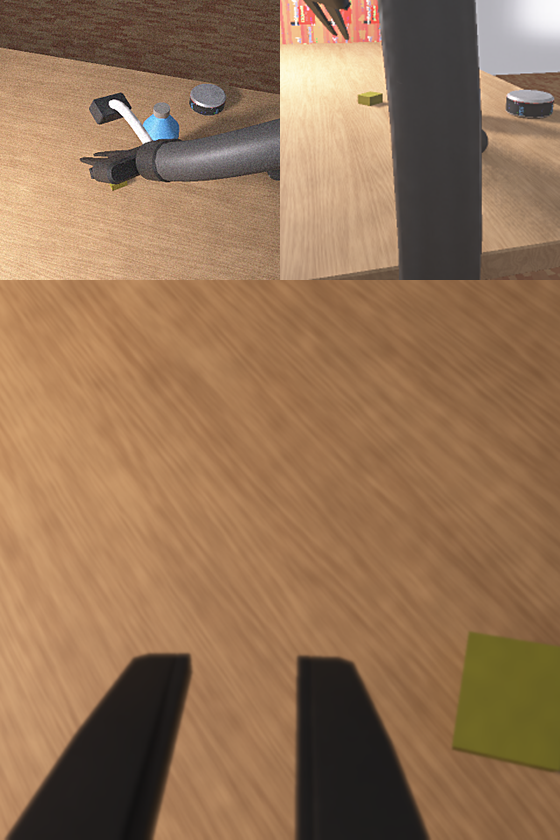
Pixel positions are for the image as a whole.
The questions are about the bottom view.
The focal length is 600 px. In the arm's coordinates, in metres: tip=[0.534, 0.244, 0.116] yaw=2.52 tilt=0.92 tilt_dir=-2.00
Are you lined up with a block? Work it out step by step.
Block: at (513, 701)
Spot straight below the gripper: (354, 731)
Offset right in the image ≈ 0.055 m
Offset up in the image ≈ 0.007 m
Image right, in the arm's axes = (cos(yaw), sin(yaw)) = (cos(2.52), sin(2.52)) = (-0.813, 0.582)
Image up, in the arm's axes = (-sin(yaw), cos(yaw)) = (-0.582, -0.813)
Move = offset right × image right + offset up × image up = 0.055 × (-0.813, 0.582) + 0.007 × (-0.582, -0.813) = (-0.049, 0.026) m
Target = tip + move = (0.534, 0.244) + (-0.049, 0.026) = (0.485, 0.270) m
Distance to move = √((-0.049)² + 0.026²) = 0.055 m
Lined up (within 0.02 m)? 0.055 ≥ 0.02, so no
